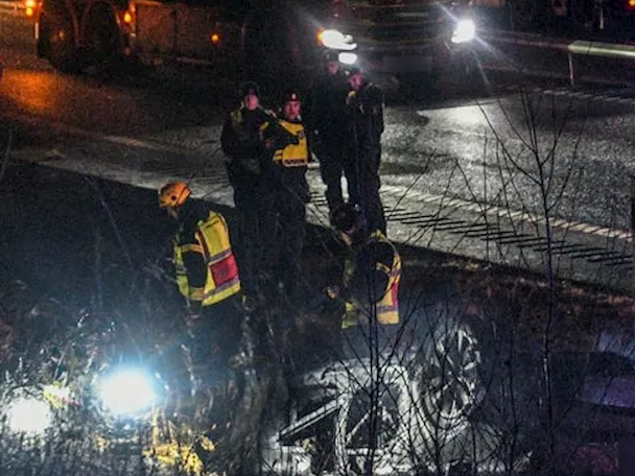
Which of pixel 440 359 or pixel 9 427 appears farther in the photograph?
pixel 9 427

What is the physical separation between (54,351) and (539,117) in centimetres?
1027

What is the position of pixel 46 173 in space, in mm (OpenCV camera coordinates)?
(-2558, -607, 16113)

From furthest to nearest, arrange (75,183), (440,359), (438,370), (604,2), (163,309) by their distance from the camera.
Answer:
(604,2), (75,183), (163,309), (438,370), (440,359)

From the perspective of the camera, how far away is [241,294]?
9.36m

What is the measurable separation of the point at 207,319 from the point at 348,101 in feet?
10.9

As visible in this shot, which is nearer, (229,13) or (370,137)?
(370,137)

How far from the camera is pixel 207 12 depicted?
21.4m

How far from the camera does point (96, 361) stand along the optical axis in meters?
8.34

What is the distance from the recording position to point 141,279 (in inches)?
426

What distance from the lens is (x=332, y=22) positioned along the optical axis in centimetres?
1984

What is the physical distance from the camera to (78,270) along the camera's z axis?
12.0 meters

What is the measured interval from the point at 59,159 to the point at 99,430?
31.7 ft

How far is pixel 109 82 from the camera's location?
22.9 m

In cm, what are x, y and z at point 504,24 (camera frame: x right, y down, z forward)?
(310, -354, 2767)

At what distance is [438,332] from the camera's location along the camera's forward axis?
858cm

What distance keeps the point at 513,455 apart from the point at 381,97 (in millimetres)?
6598

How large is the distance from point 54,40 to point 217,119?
5893 mm

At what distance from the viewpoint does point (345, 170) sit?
12022 millimetres

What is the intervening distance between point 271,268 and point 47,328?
52.5 inches

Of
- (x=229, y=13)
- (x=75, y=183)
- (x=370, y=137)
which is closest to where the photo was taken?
(x=370, y=137)

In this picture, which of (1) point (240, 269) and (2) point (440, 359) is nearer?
(2) point (440, 359)

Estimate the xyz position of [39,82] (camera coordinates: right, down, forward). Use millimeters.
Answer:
(-3741, -2090, 22965)
